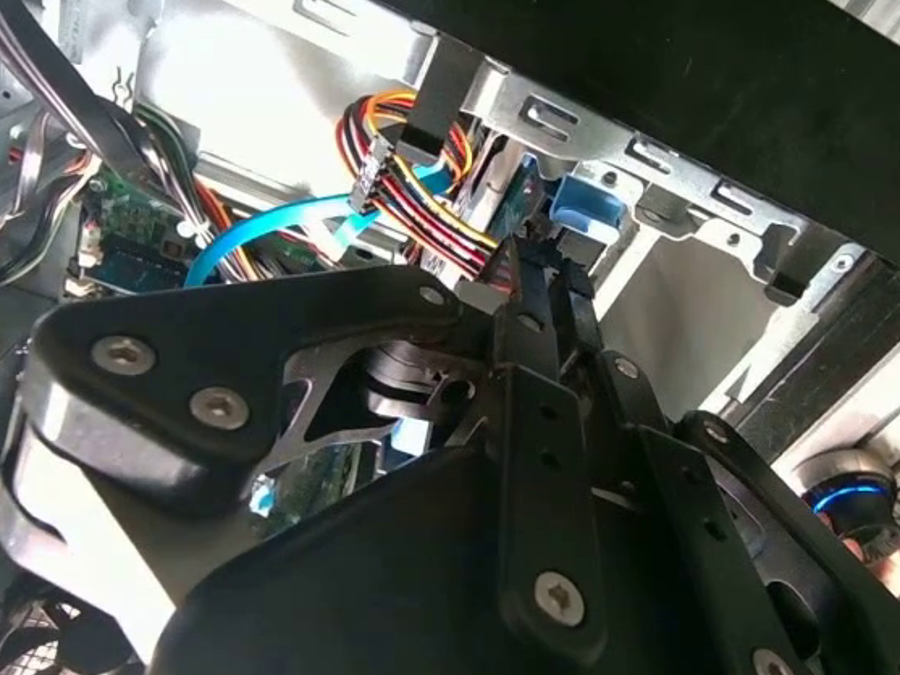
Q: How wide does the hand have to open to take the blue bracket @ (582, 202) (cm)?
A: Something like 1.2 cm.
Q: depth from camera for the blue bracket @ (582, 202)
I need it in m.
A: 0.150 m.
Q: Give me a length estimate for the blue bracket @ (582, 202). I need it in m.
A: 0.017 m.
